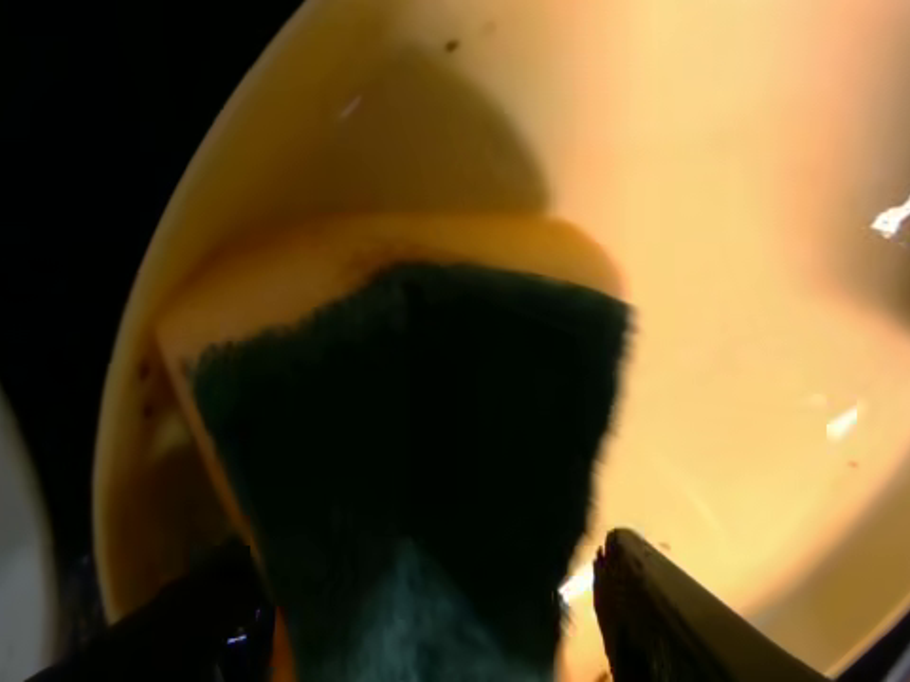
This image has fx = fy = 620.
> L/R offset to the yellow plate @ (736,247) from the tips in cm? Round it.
5 centimeters right
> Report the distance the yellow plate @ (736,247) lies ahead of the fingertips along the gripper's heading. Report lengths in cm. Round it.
4 centimeters
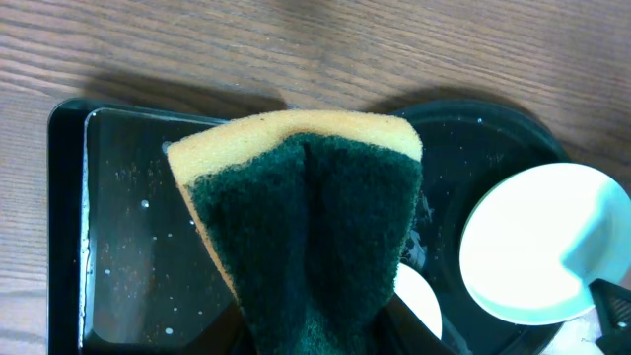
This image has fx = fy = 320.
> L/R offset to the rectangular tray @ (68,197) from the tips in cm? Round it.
22 centimeters left
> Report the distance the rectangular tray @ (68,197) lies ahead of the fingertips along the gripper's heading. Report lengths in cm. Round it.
17 centimeters
